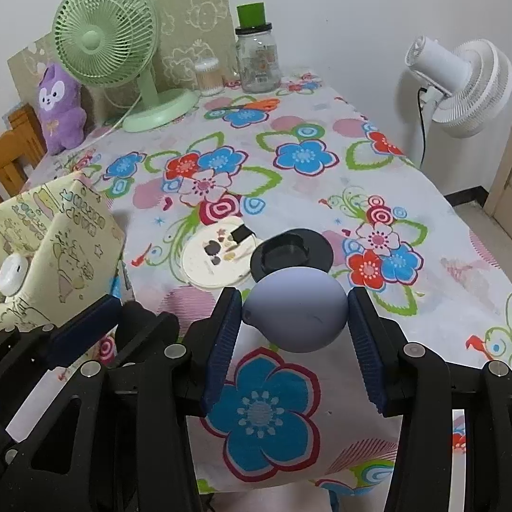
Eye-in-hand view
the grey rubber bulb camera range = 11 cm.
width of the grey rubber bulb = 4 cm.
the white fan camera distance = 54 cm.
